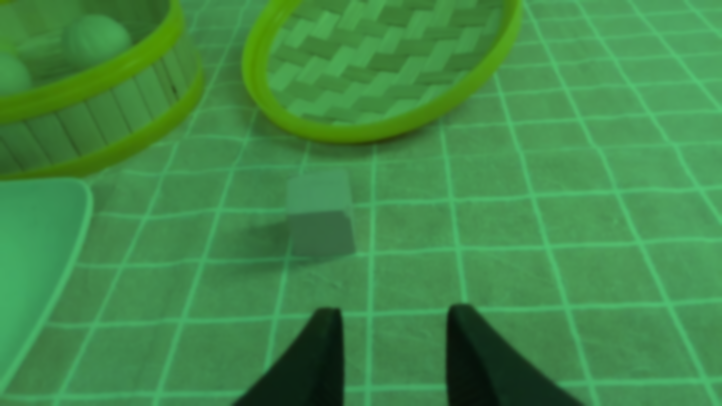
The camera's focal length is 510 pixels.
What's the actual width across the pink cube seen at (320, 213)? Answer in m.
0.035 m
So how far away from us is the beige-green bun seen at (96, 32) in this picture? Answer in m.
0.392 m
